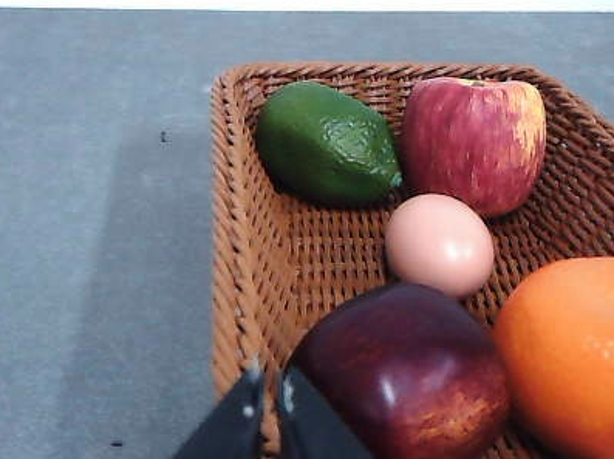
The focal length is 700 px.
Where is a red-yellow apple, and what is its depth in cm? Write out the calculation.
Location: (475, 142)
Endpoints: (401, 144), (545, 152)
Apparent span = sqrt((545 - 401)^2 + (152 - 144)^2) = 144 px
Actual span: about 6.8 cm
Distance from the camera = focal length * actual span / apparent span = 700 * 6.8 / 144 = 33.1 cm
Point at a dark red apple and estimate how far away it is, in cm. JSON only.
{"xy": [410, 371], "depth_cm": 19.6}
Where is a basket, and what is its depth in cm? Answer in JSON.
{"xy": [246, 255], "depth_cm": 24.4}
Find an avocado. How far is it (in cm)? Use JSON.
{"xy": [328, 142], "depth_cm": 34.5}
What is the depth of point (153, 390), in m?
0.277
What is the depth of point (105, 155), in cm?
44.0
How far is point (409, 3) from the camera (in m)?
0.708
